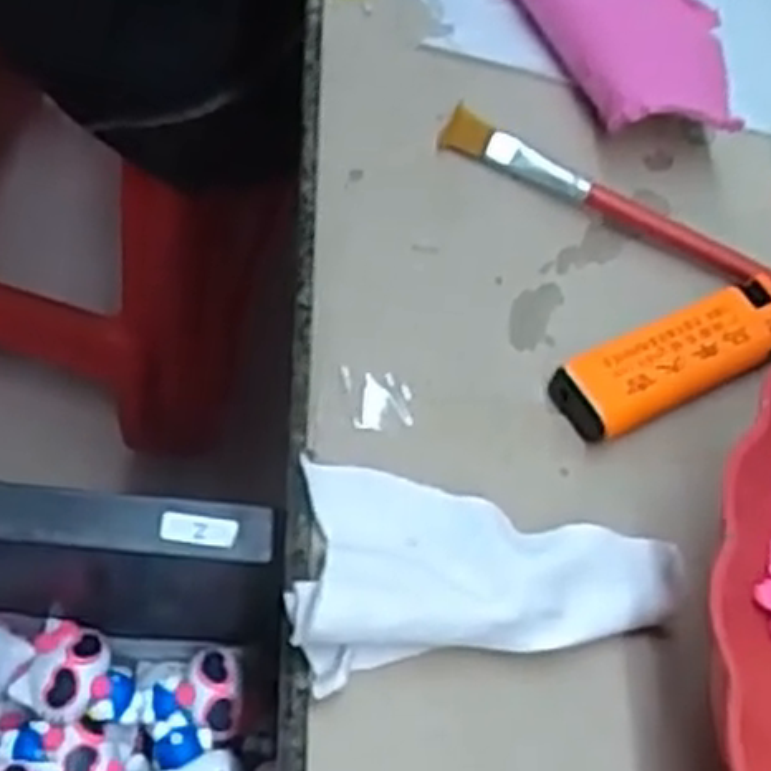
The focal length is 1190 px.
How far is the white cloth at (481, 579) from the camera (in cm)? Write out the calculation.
Endpoints: (298, 582), (647, 627)
True size ≈ 8.6 cm
Size in the image = √((647 − 298)² + (627 − 582)²) = 352 px
Depth = focal length × true size / size in the image = 1190 × 8.6 / 352 = 29.1 cm
